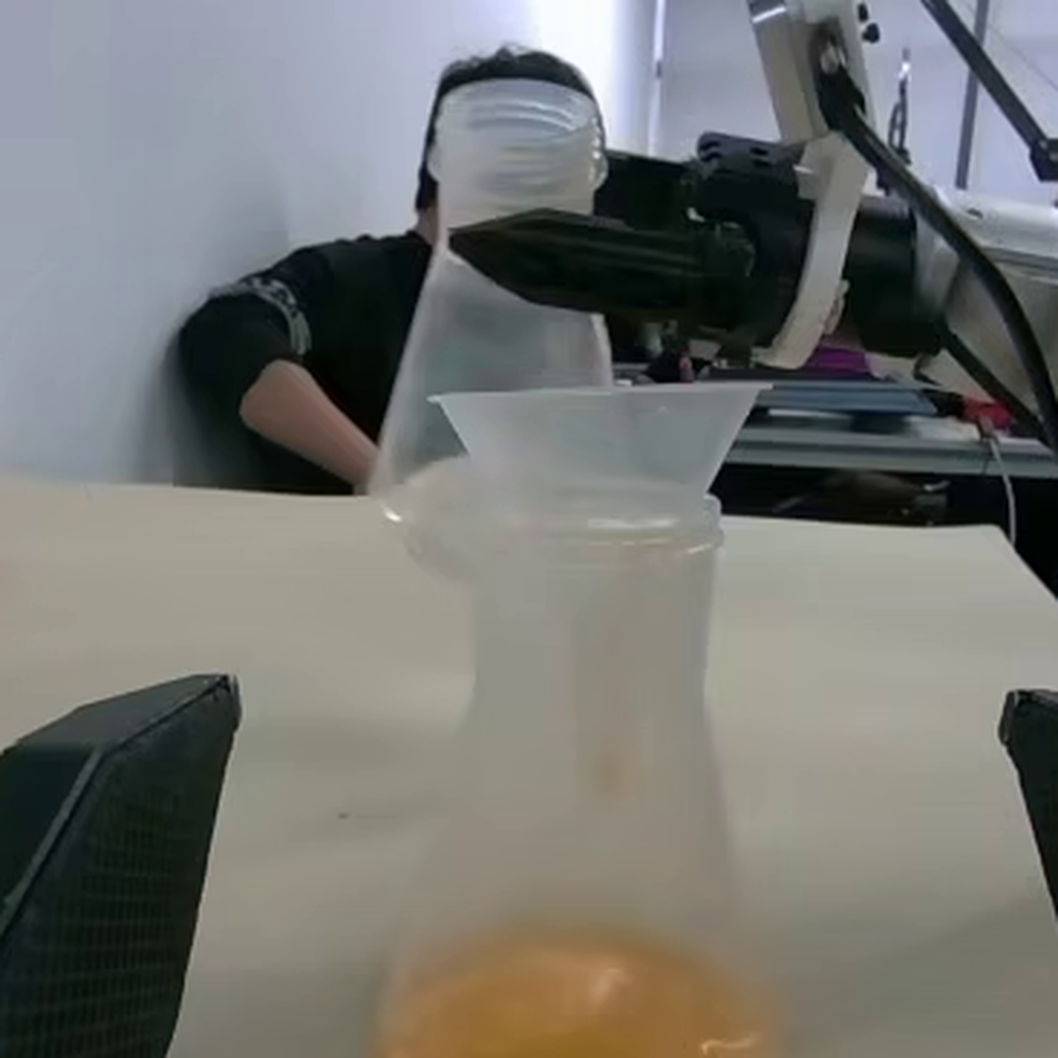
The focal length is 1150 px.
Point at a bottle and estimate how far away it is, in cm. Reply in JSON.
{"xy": [520, 148], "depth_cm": 29.9}
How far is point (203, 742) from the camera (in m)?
0.09
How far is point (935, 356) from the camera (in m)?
0.34
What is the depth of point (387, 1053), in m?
0.26
